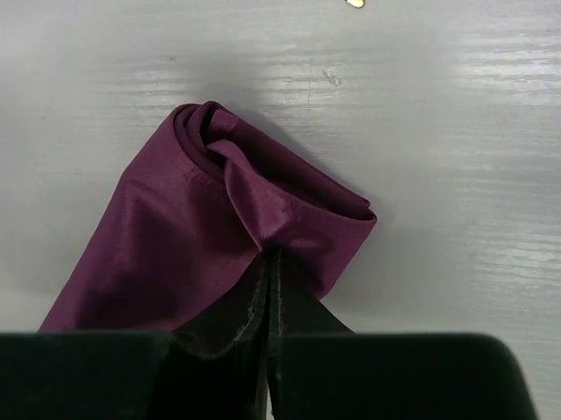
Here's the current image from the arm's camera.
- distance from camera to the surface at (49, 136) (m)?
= 0.179
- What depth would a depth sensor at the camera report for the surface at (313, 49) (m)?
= 0.138
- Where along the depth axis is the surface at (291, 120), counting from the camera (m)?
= 0.147
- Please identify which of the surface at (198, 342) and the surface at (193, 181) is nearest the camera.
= surface at (198, 342)
